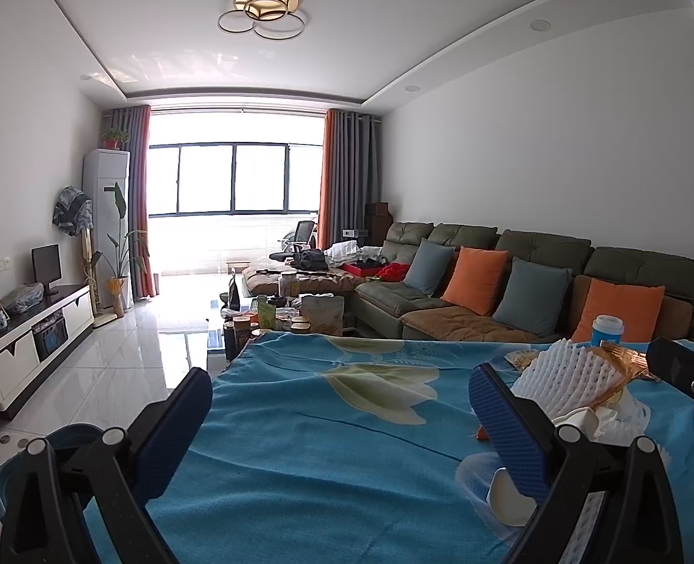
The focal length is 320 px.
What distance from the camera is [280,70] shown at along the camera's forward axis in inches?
102.90

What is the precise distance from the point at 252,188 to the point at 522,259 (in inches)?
166.30

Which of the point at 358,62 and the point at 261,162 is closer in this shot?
the point at 358,62

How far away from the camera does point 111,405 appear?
1.26 meters

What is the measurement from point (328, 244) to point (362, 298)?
164.0cm

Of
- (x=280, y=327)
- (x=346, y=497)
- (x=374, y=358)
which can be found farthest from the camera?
(x=280, y=327)

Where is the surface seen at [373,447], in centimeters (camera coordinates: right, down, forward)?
(2.4, 15.0, 26.0)

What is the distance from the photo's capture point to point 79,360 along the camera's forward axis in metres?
1.62

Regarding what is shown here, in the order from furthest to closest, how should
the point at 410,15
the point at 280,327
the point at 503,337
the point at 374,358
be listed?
1. the point at 410,15
2. the point at 503,337
3. the point at 280,327
4. the point at 374,358

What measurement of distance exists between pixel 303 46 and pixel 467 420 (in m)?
2.87

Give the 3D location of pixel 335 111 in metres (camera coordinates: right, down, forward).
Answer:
(-0.138, -2.162, 3.632)

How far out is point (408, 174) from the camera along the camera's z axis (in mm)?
3410

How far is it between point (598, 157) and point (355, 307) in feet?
6.82

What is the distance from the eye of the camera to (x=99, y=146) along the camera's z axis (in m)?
2.61

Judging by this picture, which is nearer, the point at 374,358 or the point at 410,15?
the point at 374,358

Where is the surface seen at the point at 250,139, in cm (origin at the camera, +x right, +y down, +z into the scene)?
(-149.1, -222.0, 446.7)

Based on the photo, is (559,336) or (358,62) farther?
(358,62)

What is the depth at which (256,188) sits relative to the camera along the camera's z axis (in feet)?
15.80

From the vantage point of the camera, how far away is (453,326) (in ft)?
5.07

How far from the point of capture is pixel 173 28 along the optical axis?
1527 millimetres

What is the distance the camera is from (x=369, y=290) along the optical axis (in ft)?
7.72

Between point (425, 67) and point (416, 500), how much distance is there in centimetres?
306.9

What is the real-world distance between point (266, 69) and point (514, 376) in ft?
10.72
